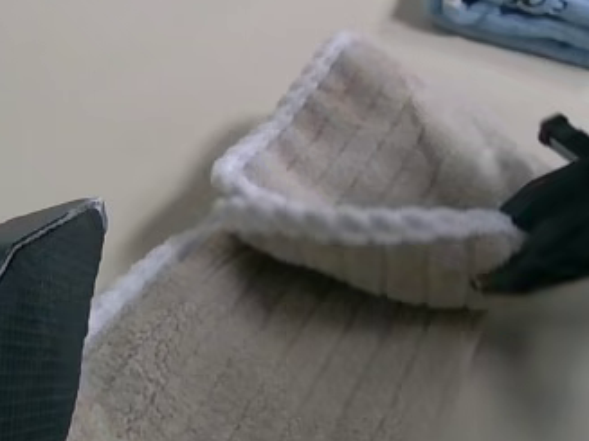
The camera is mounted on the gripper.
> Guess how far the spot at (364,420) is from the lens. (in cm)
21.7 centimeters
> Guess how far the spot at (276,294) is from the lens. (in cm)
24.7 centimeters
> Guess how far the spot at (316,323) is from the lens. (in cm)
24.2 centimeters
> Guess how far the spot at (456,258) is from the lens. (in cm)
23.7 centimeters
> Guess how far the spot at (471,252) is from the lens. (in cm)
23.6 centimeters
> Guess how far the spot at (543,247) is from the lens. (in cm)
23.8 centimeters
